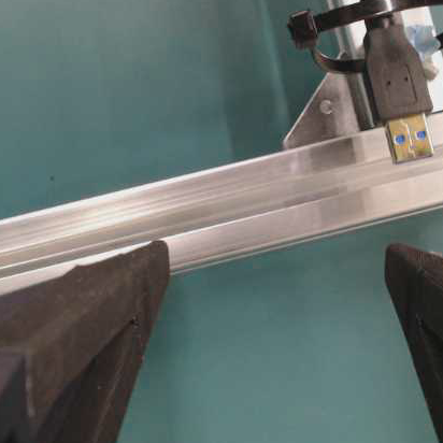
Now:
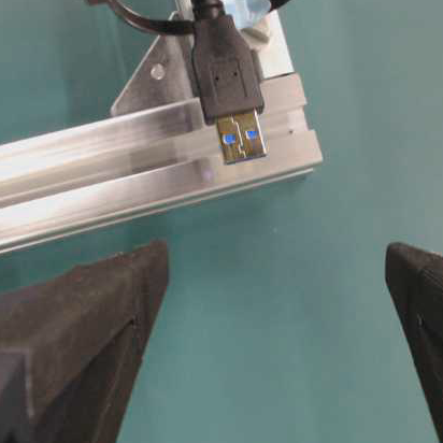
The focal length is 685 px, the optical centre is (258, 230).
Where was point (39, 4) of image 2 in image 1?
[209, 45]
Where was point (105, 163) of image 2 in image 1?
[277, 191]
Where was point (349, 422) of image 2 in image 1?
out of view
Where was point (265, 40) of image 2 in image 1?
[430, 76]
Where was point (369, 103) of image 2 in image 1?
out of view
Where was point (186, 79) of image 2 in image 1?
[352, 113]
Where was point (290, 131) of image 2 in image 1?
out of view
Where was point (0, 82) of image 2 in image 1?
[173, 115]
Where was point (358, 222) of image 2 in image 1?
out of view
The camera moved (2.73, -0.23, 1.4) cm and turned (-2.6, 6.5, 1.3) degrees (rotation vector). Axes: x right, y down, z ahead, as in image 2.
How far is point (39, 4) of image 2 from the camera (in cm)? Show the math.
Same point in image 1: (209, 45)
Lens distortion: small
Corrected for the turn = (209, 45) rotated by (2.6, -6.5, -1.3) degrees = (124, 10)
Shift in x = 124 - 39 = 85 px
Pixels from centre = 124 - 258 = -134 px
Depth = (focal length · move right - pixels from centre · move ahead) / shift = (685 · 2.73 - (-134) · 1.4) / 85 = (1870.05 - (-187.6)) / 85 = 2057.65 / 85 = 24.2 cm
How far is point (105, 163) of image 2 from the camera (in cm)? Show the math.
Same point in image 1: (277, 191)
Lens distortion: small
Corrected for the turn = (277, 191) rotated by (2.6, -6.5, -1.3) degrees = (198, 160)
Shift in x = 198 - 105 = 93 px
Pixels from centre = 198 - 258 = -60 px
Depth = (focal length · move right - pixels from centre · move ahead) / shift = (685 · 2.73 - (-60) · 1.4) / 93 = (1870.05 - (-84)) / 93 = 1954.05 / 93 = 21.0 cm
